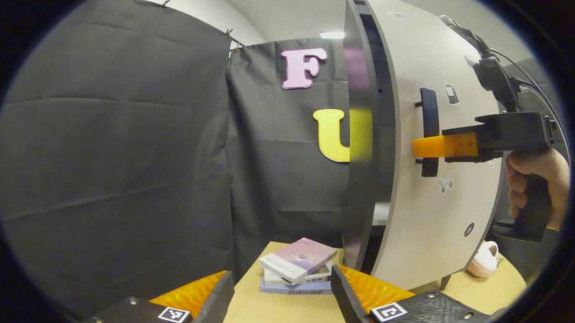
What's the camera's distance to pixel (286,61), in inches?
I'd estimate 44.7 in.

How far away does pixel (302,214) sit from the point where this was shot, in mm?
Estimated at 1041 mm.

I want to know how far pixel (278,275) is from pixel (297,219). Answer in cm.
About 51.3 cm, straight-line.

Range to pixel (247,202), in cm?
It's roughly 110.1 cm from the lens.

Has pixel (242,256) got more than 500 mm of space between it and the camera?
Yes

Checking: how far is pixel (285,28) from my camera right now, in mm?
The camera is 2334 mm from pixel (285,28).

